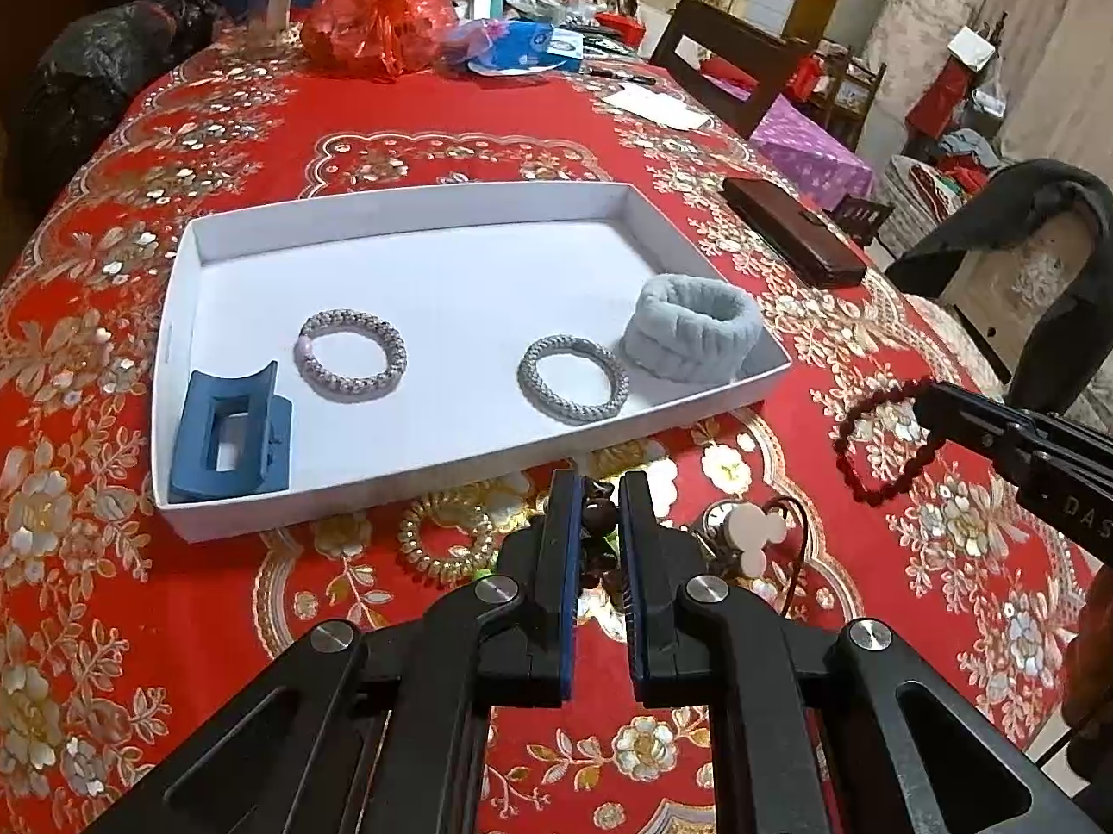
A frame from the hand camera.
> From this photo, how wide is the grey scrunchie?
2.9 inches
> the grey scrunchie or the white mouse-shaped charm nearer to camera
the white mouse-shaped charm
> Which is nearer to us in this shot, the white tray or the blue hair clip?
the blue hair clip
